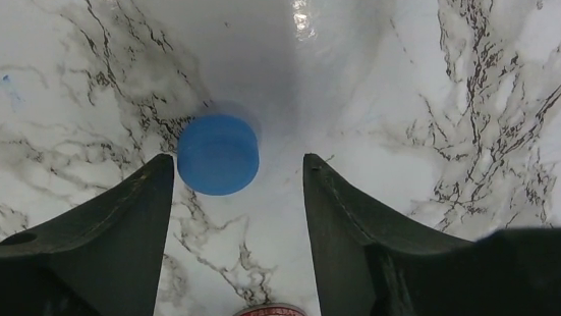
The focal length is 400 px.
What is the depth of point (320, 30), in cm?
14.1
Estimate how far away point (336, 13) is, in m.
0.138
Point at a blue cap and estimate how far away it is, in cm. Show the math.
Position in the image: (217, 145)
Opposite edges: (177, 155), (258, 155)
Span in the image = 258 - 177 = 81 px
Physical span ≈ 3.1 cm
Depth = focal length · physical span / span in the image = 400 · 3.1 / 81 = 15.3 cm
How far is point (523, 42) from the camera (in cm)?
15.1
